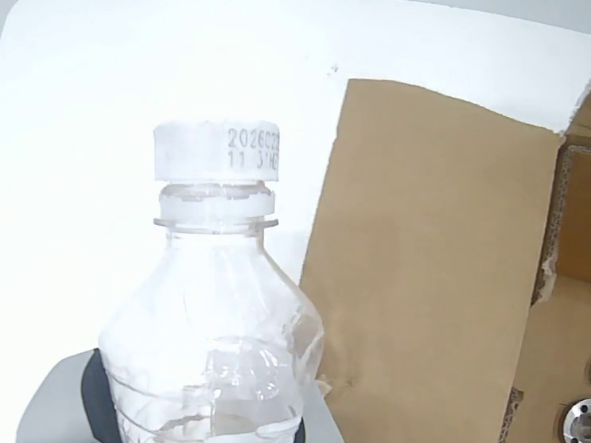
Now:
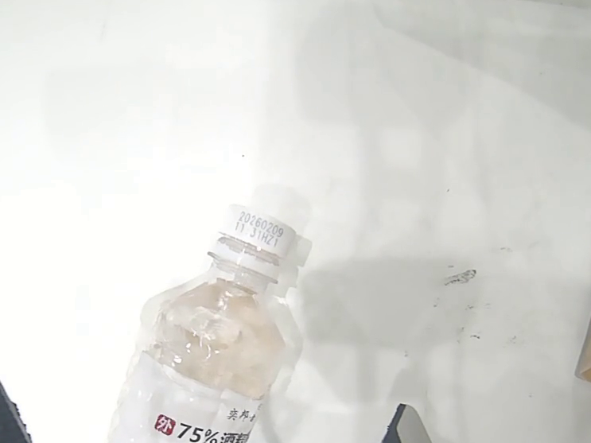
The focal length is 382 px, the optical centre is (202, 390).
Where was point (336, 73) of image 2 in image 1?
hidden
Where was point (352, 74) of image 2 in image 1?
hidden
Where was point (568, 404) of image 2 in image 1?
out of view
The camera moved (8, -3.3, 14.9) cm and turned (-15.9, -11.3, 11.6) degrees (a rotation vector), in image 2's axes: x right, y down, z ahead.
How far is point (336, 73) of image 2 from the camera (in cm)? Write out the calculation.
Same point in image 1: hidden, so can't triangulate
Estimated depth: about 16.7 cm
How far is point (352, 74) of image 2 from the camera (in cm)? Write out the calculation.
Same point in image 1: hidden, so can't triangulate
Estimated depth: about 16.6 cm
